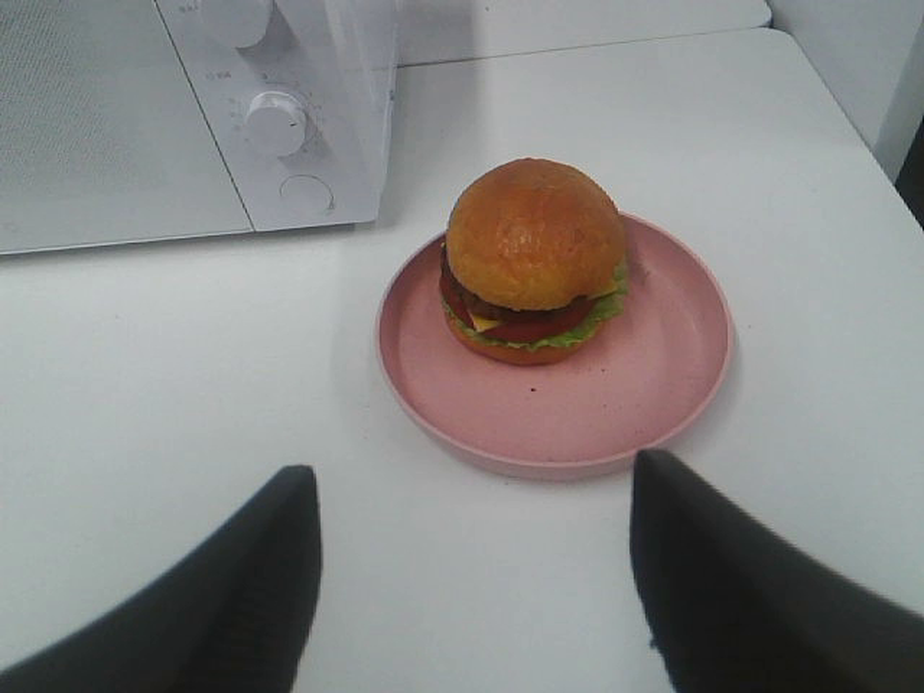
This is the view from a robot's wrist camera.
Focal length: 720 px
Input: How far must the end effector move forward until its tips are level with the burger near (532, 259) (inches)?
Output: 10.5 inches
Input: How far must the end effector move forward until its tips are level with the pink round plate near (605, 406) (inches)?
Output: 10.5 inches
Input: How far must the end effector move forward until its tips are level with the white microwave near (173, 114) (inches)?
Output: 14.9 inches
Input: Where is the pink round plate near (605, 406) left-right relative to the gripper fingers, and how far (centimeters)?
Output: 8.2 centimeters right
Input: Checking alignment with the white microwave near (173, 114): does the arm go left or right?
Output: Left
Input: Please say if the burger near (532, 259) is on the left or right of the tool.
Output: Right
